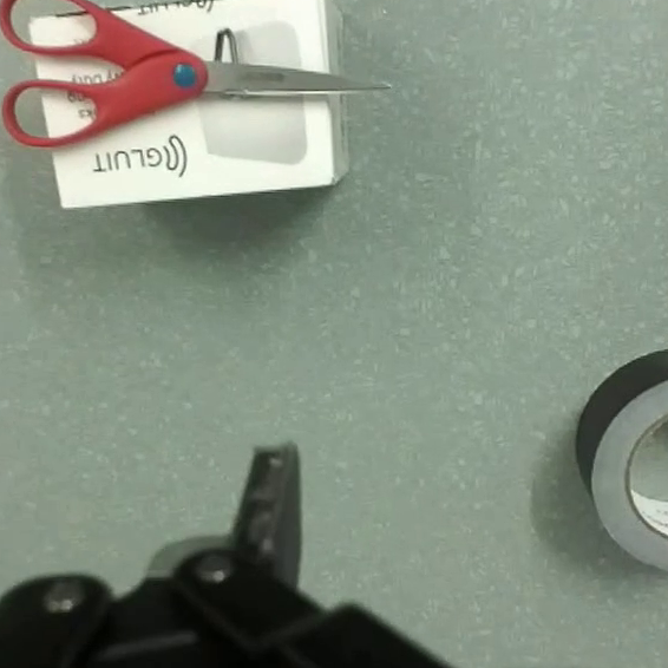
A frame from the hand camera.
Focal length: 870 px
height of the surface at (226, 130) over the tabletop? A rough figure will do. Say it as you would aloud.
nine centimetres
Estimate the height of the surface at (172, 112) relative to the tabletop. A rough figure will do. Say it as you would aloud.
nine centimetres
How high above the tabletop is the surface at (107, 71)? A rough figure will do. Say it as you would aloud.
ten centimetres
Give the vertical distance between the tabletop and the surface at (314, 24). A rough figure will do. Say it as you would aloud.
nine centimetres
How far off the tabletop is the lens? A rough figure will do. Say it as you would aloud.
fifty centimetres
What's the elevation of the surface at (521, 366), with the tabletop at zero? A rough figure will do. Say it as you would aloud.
zero centimetres
